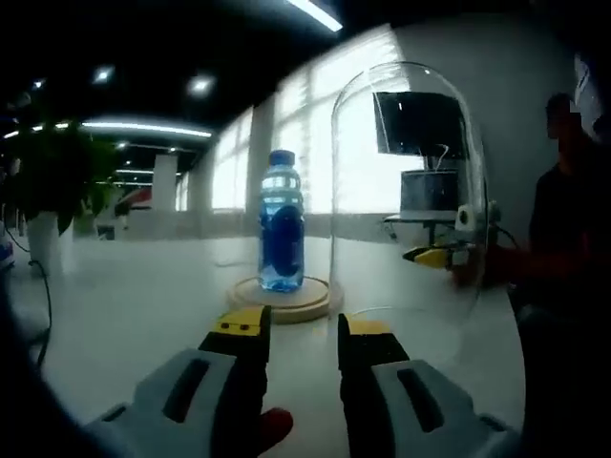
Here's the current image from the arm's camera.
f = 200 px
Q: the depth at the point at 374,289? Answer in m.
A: 0.334 m
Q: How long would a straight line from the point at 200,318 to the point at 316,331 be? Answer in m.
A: 0.144 m
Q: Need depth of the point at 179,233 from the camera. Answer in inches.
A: 37.5 in
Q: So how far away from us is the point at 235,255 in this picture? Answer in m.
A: 0.656 m
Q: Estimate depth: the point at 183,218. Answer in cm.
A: 99.1 cm
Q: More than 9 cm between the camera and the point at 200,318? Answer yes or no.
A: yes
